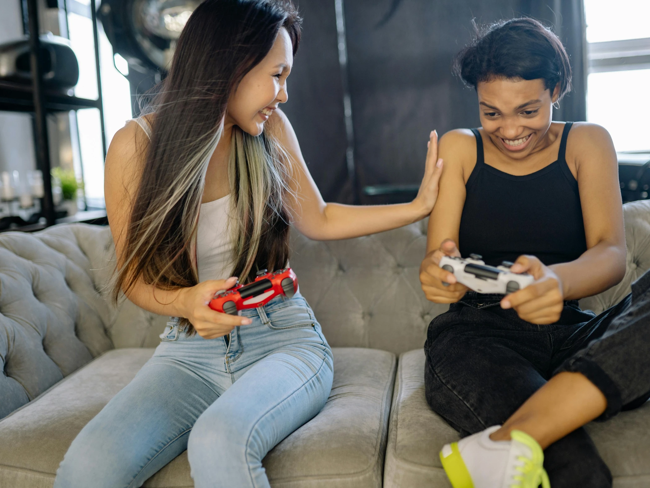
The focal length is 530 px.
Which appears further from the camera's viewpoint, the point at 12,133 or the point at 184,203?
the point at 12,133

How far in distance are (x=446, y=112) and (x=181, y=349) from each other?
5.70 ft

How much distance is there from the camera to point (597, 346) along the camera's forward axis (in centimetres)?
82

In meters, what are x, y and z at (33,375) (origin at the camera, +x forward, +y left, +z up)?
(1.26, 0.69, -0.31)

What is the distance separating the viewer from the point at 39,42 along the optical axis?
2056 millimetres

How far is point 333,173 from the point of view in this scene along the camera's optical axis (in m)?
2.53

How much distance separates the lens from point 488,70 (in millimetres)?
1095

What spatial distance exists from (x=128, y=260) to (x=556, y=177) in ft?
2.99

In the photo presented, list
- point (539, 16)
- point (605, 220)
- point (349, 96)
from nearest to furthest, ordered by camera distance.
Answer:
point (605, 220) < point (539, 16) < point (349, 96)

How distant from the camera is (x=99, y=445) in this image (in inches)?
33.5

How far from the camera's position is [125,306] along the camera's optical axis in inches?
62.2

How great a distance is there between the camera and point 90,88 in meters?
3.21

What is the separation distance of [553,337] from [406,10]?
1.77 metres

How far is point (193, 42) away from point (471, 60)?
58 cm

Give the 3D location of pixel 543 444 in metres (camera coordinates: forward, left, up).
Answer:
(0.79, -0.32, -0.29)

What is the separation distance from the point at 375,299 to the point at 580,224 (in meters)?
0.59

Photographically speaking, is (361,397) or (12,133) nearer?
(361,397)

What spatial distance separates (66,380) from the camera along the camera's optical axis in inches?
51.8

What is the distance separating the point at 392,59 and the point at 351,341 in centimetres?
142

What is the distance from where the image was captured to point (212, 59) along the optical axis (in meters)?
0.99

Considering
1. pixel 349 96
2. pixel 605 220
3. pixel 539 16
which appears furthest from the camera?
pixel 349 96

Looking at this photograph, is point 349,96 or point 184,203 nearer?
point 184,203

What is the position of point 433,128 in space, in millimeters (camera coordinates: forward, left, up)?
(2412, -493, 521)
